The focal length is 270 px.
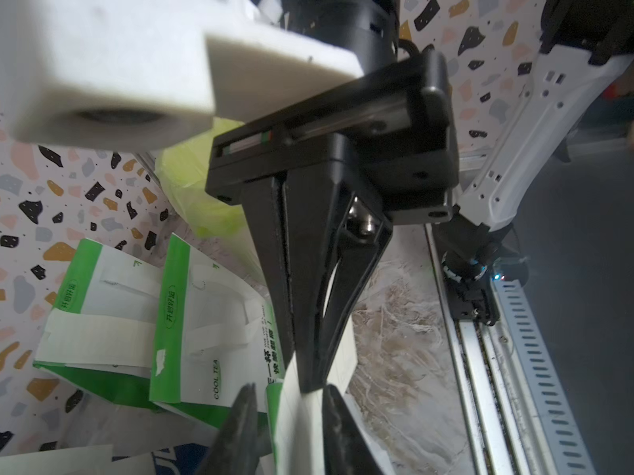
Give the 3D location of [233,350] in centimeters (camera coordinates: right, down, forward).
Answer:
(-11.4, 14.5, 34.8)

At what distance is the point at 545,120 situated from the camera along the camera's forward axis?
12.75 inches

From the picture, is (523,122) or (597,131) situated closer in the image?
(523,122)

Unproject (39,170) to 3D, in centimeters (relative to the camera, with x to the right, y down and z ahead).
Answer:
(-55.9, -12.7, 48.7)

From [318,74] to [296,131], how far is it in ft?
0.08

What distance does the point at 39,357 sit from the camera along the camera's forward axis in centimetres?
28.0

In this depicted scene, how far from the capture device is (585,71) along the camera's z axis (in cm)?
29.1

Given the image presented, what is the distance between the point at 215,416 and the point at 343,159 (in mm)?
349

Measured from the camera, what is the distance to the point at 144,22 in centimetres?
4.3

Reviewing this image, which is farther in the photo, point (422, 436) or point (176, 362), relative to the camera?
point (422, 436)

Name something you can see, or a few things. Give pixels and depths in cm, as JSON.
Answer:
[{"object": "receipt", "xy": [301, 436], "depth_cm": 9.8}]

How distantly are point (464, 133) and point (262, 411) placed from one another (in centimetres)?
70.2

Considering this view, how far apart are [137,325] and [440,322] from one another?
506 mm

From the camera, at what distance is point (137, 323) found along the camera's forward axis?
388 mm

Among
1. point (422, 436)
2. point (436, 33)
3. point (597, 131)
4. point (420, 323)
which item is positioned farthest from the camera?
point (597, 131)

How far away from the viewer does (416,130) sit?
0.312 feet

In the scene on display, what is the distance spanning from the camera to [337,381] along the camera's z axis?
0.398 feet

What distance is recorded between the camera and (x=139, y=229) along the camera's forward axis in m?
0.71
